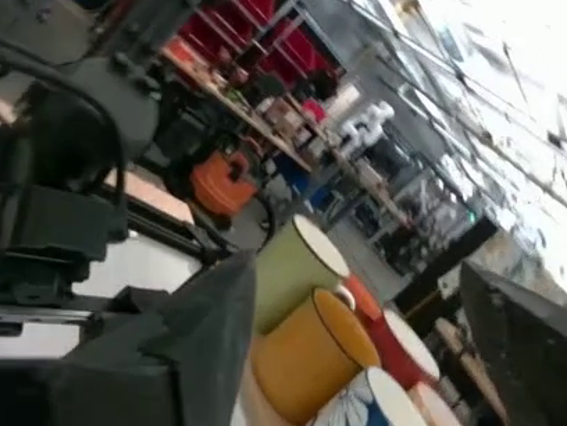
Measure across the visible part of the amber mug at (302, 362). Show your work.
Physical size ≈ 12.2 cm
Endpoints: (263, 393), (357, 319)
Size in the image = sqrt((357 - 263)^2 + (393 - 319)^2) = 120 px
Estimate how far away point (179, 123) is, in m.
3.07
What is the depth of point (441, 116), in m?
5.33
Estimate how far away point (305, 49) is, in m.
4.88
